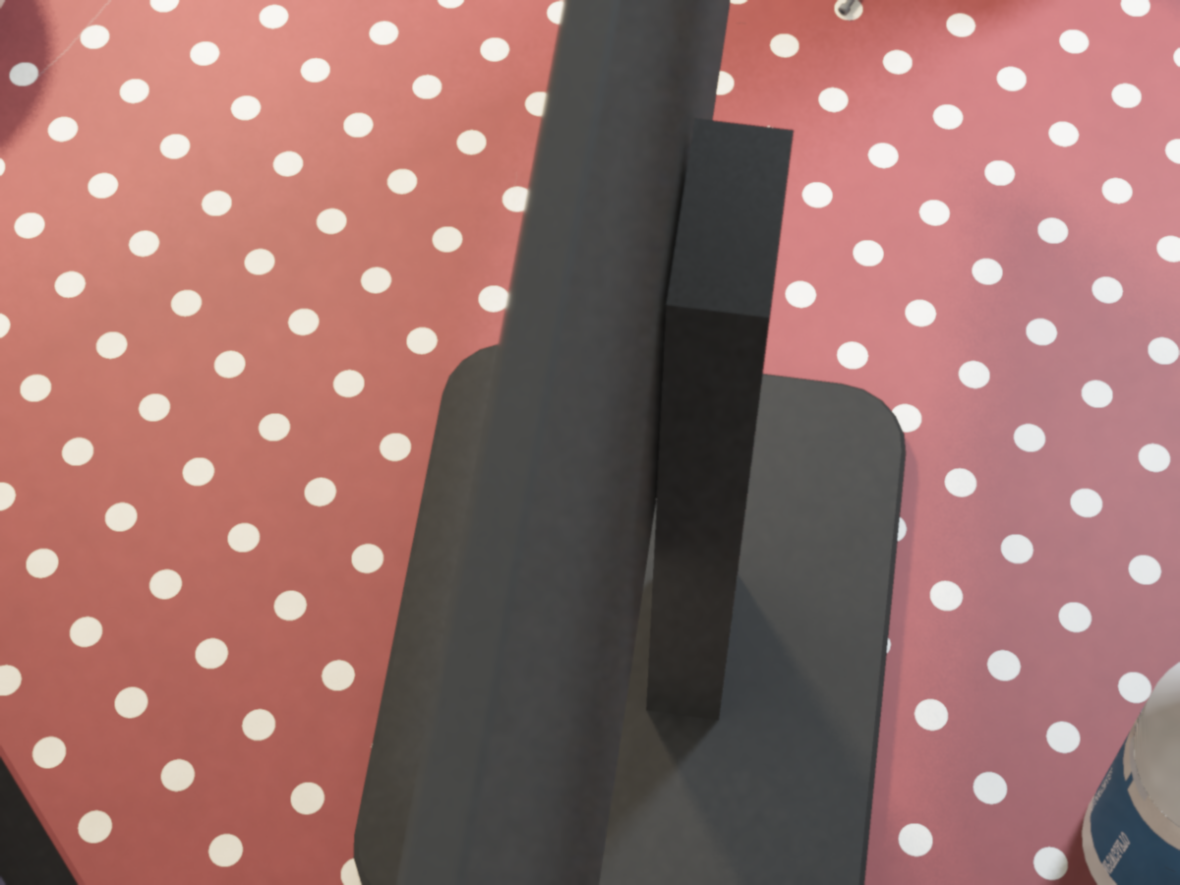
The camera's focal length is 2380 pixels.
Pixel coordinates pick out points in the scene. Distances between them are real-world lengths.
dist the point at (x=791, y=251) to the point at (x=46, y=16)	0.316m
the point at (x=532, y=133) camera range	0.934m
far object the point at (x=583, y=855) vs the point at (x=532, y=338)	the point at (x=583, y=855)
camera range to the point at (x=791, y=251)	0.908m
the point at (x=532, y=133) to the point at (x=152, y=334) dist	0.168m
the point at (x=152, y=334) depth value	0.892m
the point at (x=989, y=210) depth	0.917m
